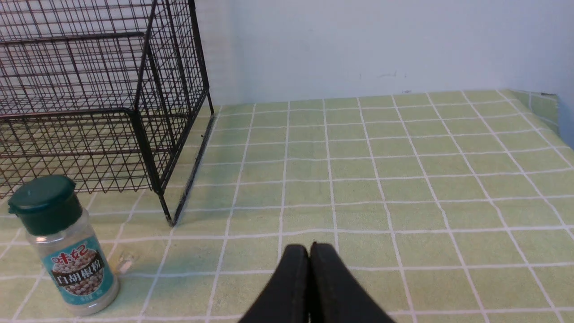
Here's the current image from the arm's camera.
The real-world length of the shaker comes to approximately 4.2 in.
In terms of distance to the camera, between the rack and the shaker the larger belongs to the rack.
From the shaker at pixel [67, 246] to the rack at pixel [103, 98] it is 14.0 in.
